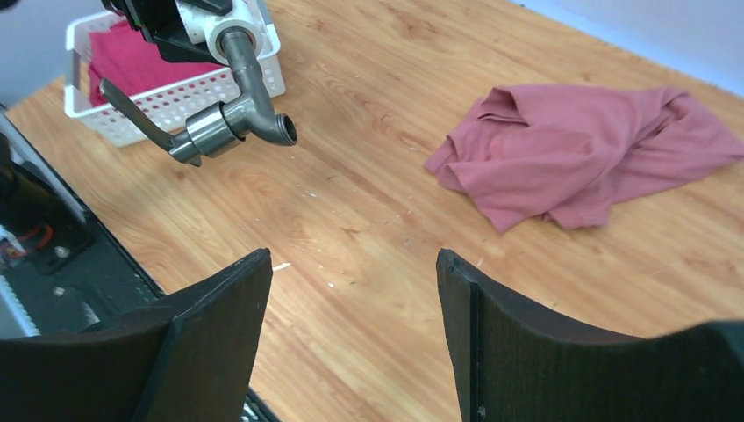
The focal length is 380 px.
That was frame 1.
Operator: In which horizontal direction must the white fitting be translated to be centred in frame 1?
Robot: right
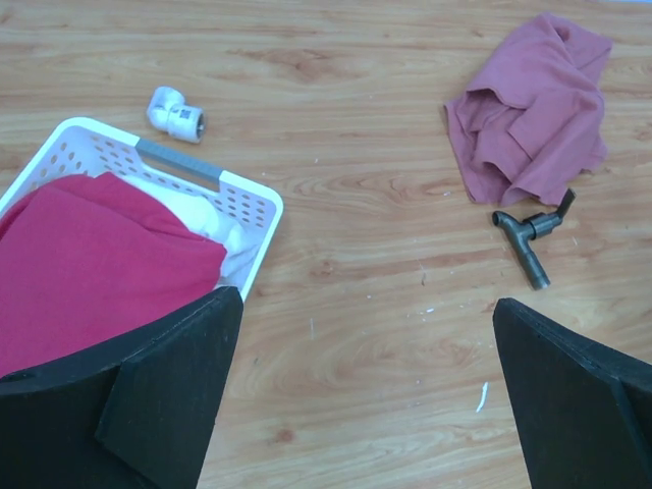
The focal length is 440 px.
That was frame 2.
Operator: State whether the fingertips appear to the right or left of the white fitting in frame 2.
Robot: right
